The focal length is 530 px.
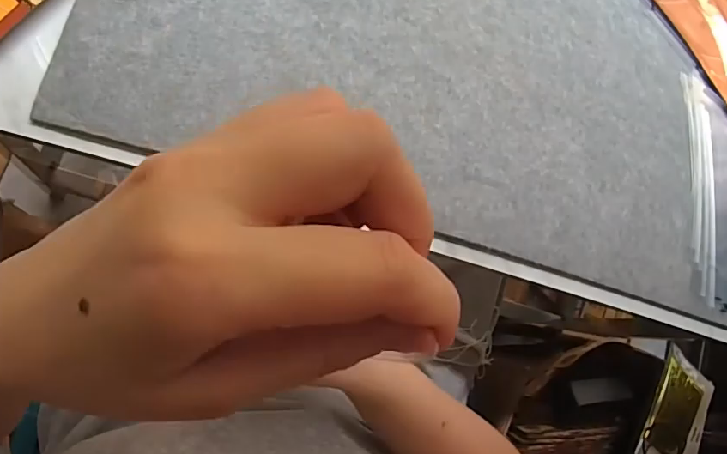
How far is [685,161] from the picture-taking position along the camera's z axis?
0.443 meters

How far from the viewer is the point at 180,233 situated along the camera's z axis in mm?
103

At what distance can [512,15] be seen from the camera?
0.389m

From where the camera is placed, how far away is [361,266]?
0.364ft

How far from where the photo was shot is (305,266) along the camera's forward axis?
0.107 m

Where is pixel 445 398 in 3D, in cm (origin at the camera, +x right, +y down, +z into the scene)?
(6.1, 12.0, 35.8)

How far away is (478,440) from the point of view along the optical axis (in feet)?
1.154

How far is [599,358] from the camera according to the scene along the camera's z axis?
0.748 metres

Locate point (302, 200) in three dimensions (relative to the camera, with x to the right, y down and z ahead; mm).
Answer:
(-14, -6, 120)

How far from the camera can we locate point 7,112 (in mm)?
261

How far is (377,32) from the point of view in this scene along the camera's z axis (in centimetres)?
34.2
